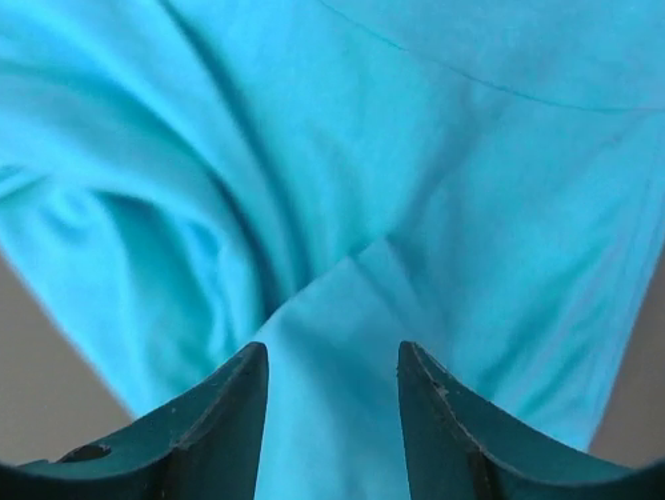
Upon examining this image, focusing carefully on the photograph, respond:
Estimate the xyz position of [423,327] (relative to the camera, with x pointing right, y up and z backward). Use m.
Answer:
(0.035, -0.030, -0.201)

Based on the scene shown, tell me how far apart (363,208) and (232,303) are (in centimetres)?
6.1

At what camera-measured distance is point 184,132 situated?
0.637 ft

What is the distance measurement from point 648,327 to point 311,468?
0.458ft

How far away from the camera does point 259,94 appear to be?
0.622ft

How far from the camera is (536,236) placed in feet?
0.638

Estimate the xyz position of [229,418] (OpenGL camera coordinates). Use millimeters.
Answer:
(-19, -31, -94)

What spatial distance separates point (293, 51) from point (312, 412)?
0.128 metres

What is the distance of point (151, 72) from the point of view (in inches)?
7.56

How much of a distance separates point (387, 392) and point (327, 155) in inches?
3.62

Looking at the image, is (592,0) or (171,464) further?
(592,0)

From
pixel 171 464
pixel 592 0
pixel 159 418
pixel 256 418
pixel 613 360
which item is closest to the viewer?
pixel 171 464

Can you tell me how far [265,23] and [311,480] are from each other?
0.164m

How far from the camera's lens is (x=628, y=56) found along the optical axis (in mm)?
177

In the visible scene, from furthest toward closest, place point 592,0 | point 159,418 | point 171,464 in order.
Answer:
point 592,0 > point 159,418 > point 171,464

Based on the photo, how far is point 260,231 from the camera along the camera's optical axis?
199 millimetres

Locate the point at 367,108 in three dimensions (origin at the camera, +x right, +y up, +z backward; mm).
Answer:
(12, 49, -186)

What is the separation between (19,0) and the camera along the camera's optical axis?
7.74 inches

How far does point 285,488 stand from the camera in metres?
0.191

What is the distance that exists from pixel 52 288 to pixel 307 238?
0.118 m

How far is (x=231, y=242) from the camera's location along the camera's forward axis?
19.3cm

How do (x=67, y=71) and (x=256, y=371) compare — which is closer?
(x=256, y=371)

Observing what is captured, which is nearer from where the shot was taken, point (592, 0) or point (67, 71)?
point (592, 0)
